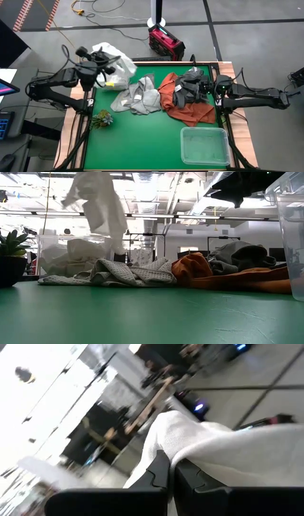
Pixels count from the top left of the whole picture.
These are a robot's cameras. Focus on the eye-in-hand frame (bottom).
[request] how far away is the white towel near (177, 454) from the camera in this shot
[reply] ~95 mm
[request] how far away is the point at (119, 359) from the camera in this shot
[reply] ~3380 mm
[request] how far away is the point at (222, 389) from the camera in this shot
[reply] ~2936 mm
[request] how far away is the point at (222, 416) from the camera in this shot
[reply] ~2401 mm
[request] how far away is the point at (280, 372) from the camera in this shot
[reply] ~2031 mm
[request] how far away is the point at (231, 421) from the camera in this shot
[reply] ~2157 mm
